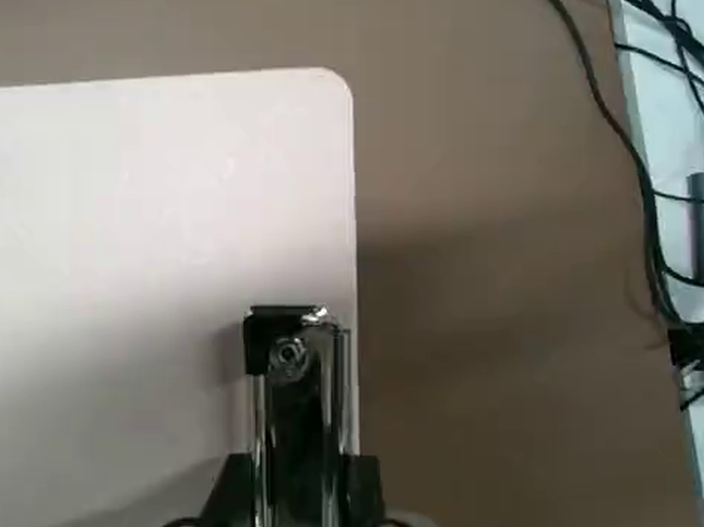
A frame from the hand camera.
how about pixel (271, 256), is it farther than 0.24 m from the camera no
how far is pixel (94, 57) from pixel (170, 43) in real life 0.059 m
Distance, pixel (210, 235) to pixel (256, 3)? 0.364 m
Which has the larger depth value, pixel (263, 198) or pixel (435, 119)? pixel (435, 119)
